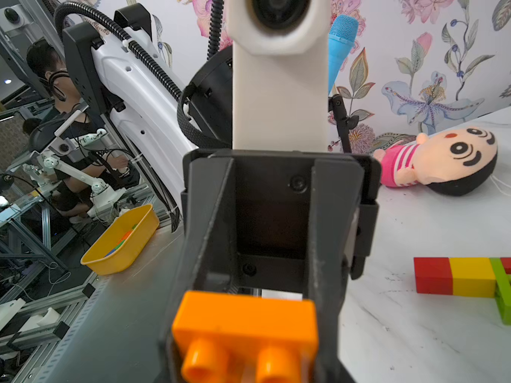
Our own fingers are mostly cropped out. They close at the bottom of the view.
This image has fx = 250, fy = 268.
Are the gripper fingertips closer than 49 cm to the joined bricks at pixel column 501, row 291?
yes
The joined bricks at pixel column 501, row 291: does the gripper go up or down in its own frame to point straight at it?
down
